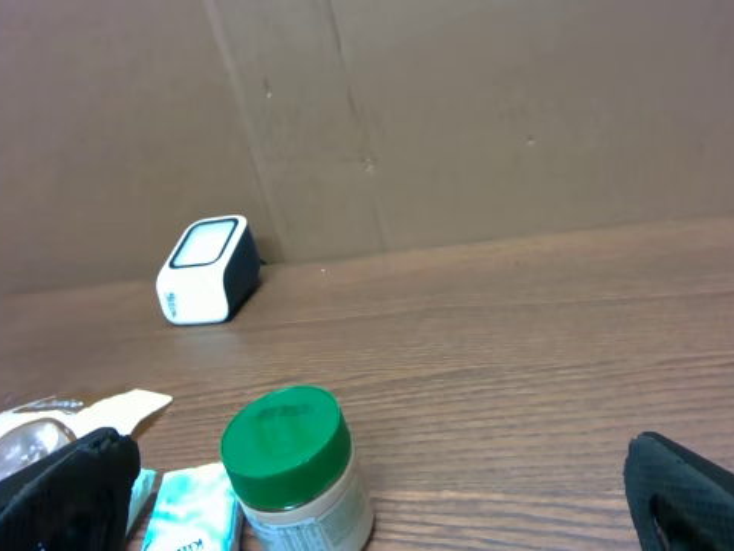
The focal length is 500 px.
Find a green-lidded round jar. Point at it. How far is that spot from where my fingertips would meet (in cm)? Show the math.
Where the fingertips would meet: at (389, 455), depth ≈ 9.5 cm
Green-lidded round jar: at (288, 444), depth ≈ 25.0 cm
Forward = object depth - fingertip depth = 25.0 - 9.5 = 15.5 cm
Right of the fingertips ≈ -5.1 cm
Down from the fingertips ≈ 5.2 cm
Straight-line distance = √(forward² + right² + down²) = √(15.5² + (-5.1)² + 5.2²) = 17.1 cm
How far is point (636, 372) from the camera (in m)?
0.362
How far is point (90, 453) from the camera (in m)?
0.082
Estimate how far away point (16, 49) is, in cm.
63.7
